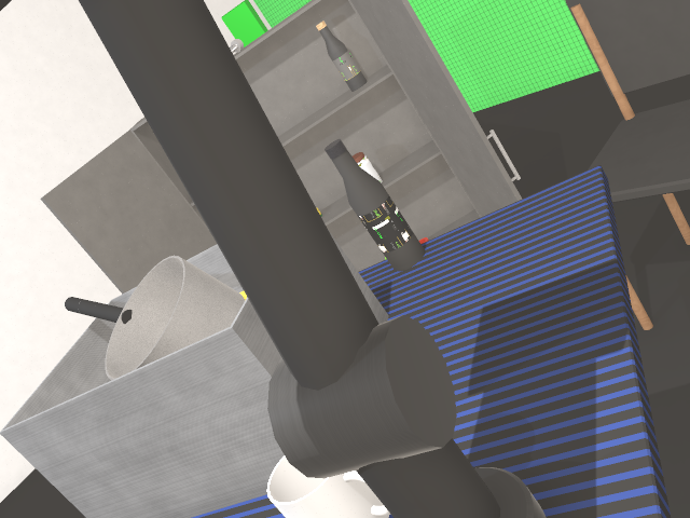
[INFO] proximity winner the pot at x=154, y=310 vs point x=267, y=460: point x=267, y=460
[INFO] closer to viewer point x=386, y=369 vs the bottle at x=376, y=210: point x=386, y=369
[INFO] dist point x=291, y=468 to the bottle at x=376, y=210: 48.5 cm
[INFO] range to point x=333, y=487: 67.2 cm
[INFO] straight-line distance the pot at x=154, y=310 to point x=333, y=487: 41.5 cm
